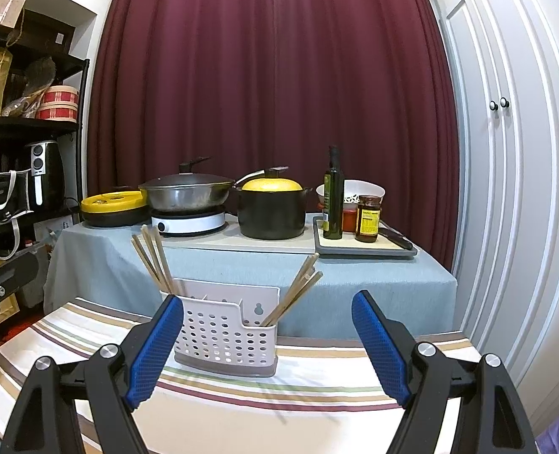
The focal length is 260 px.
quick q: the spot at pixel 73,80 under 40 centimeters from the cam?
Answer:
Nope.
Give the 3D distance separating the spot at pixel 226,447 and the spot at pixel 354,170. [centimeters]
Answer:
104.8 centimeters.
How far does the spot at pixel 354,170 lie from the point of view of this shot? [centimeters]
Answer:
105.7 centimeters.
